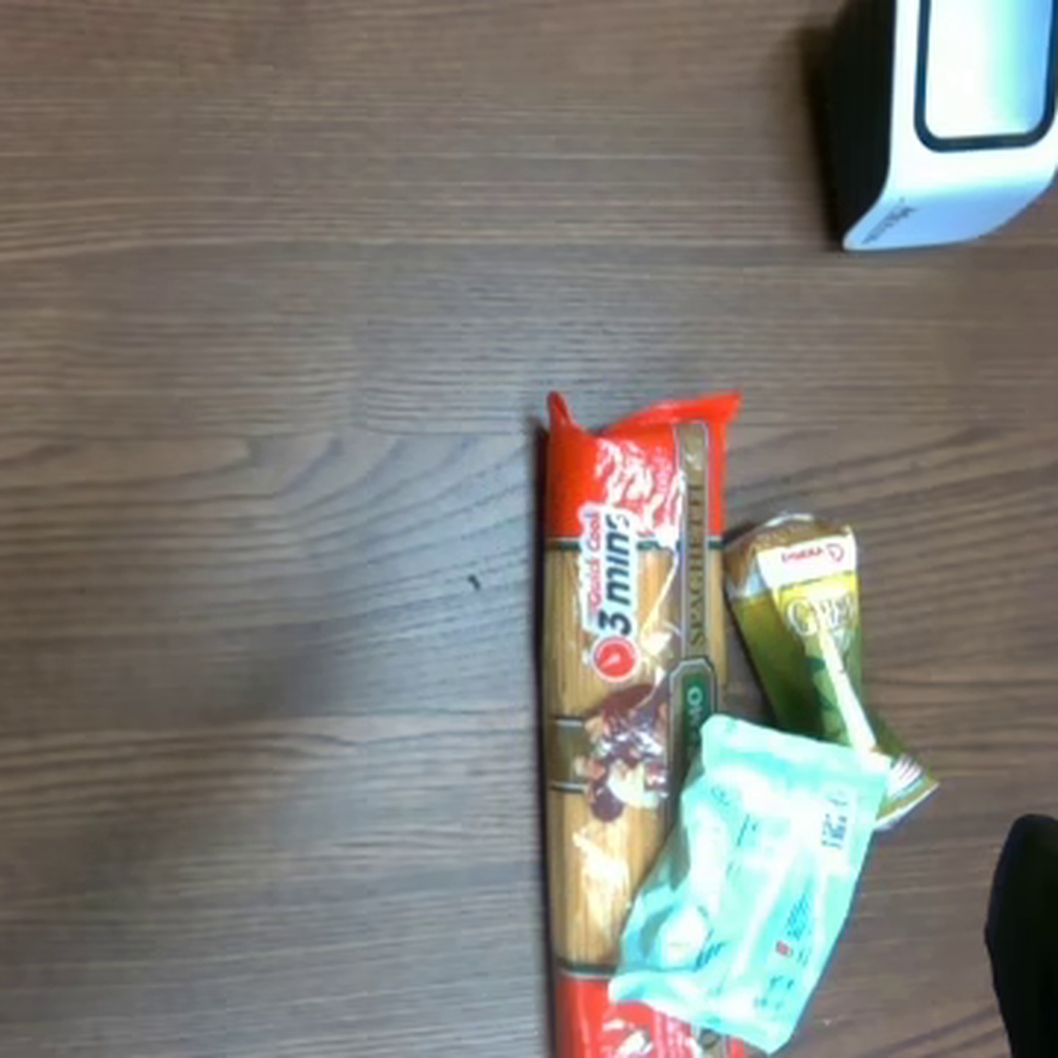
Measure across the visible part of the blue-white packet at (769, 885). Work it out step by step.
Physical span ≈ 7.5 cm
Edges: (665, 850), (846, 911)
Span in the image = √((846 - 665)² + (911 - 850)²) = 191 px
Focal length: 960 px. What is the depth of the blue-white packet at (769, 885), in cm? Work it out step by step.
Distance from the camera = focal length · physical span / span in the image = 960 · 7.5 / 191 = 37.7 cm
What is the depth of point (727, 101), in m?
0.476
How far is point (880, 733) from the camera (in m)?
0.411
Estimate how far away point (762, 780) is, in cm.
38.2
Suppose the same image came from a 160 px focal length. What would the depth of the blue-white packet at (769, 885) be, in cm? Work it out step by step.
Distance from the camera = focal length · physical span / span in the image = 160 · 7.5 / 191 = 6.3 cm
